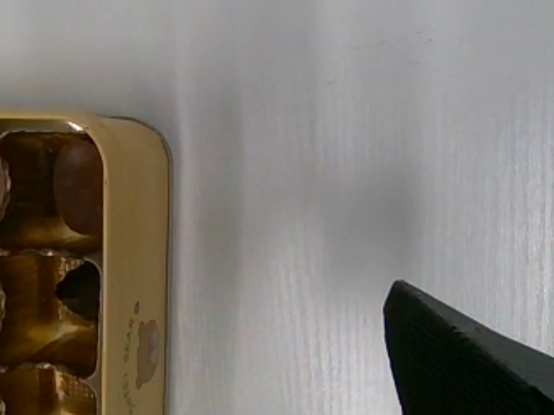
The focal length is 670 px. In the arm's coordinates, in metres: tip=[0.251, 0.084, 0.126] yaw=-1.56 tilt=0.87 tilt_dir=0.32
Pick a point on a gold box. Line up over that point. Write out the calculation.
Gold box: pixel (132, 351)
Spot straight below the gripper: (286, 247)
Error right in the image ~ -0.048 m
Error up in the image ~ -0.036 m
Image right, in the arm's axes = (cos(yaw), sin(yaw)) = (cos(-1.56), sin(-1.56)) = (0.011, -1.000)
Image up, in the arm's axes = (-sin(yaw), cos(yaw)) = (1.000, 0.011)
Move = error right * image right + error up * image up = -0.048 * (0.011, -1.000) + (-0.036) * (1.000, 0.011) = (-0.037, 0.048) m
Target = tip + move = (0.251, 0.084) + (-0.037, 0.048) = (0.214, 0.132) m
Length of the move = sqrt((-0.037)**2 + 0.048**2) = 0.061 m
Lined up to begin with (within 0.02 m)? 0.061 >= 0.02, so no
